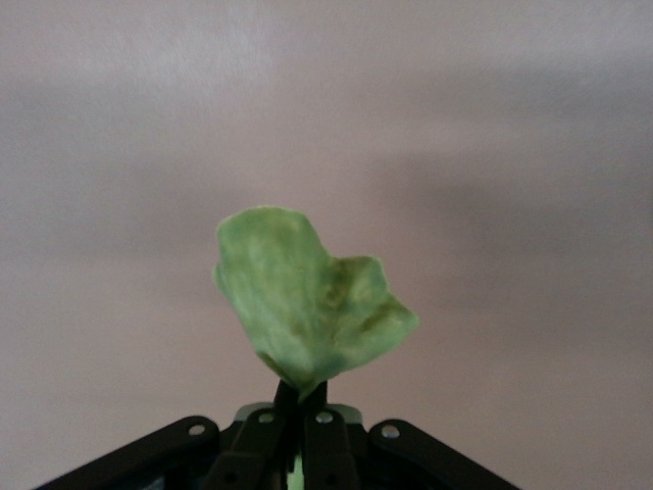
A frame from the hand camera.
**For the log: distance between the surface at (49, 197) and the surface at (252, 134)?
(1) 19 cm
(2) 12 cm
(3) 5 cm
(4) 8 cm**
1

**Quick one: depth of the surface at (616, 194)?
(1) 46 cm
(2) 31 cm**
2

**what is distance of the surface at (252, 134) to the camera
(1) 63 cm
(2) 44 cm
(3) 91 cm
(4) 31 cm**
4

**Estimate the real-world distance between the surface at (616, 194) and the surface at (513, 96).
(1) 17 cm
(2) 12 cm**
2

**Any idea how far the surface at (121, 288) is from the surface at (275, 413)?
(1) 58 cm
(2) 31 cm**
2

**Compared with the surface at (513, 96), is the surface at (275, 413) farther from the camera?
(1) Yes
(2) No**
2

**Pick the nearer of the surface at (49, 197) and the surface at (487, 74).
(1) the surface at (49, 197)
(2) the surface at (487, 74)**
2

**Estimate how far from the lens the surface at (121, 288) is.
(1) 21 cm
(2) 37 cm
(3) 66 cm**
2

